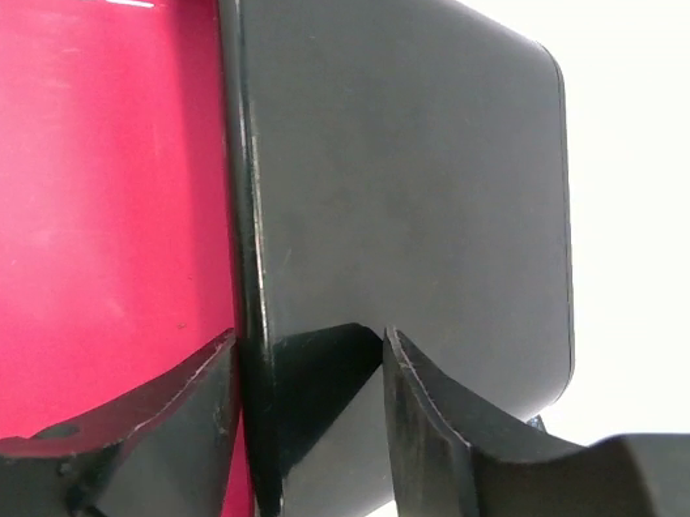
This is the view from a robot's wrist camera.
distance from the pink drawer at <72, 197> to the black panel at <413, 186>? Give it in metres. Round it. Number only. 0.11
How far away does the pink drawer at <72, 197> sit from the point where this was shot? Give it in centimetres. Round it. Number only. 16
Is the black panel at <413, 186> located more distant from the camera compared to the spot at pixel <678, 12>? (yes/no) no
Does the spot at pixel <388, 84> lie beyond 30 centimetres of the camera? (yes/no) no
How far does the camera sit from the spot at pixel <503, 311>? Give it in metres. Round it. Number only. 0.20
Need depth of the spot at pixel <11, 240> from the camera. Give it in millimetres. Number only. 148
